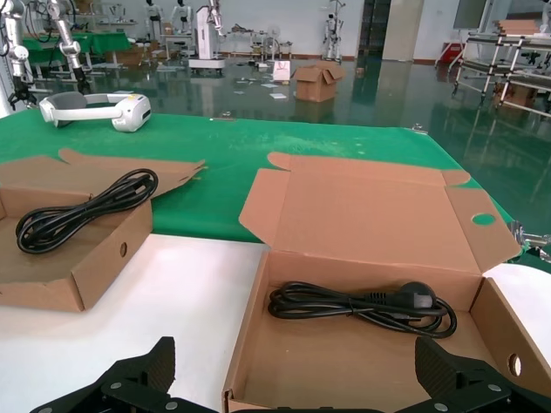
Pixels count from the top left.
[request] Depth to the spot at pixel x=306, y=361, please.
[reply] 324 mm
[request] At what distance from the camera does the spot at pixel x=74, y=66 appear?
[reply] 2422 mm
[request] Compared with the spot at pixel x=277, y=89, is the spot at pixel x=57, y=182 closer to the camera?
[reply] Yes
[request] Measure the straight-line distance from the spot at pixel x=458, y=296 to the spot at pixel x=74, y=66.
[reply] 2843 mm
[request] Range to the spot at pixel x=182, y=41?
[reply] 6641 mm
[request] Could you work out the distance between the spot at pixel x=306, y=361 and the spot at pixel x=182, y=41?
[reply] 7392 mm
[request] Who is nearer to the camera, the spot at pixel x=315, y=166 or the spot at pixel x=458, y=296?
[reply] The spot at pixel x=458, y=296
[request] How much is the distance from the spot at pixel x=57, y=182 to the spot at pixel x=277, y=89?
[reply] 4420 mm
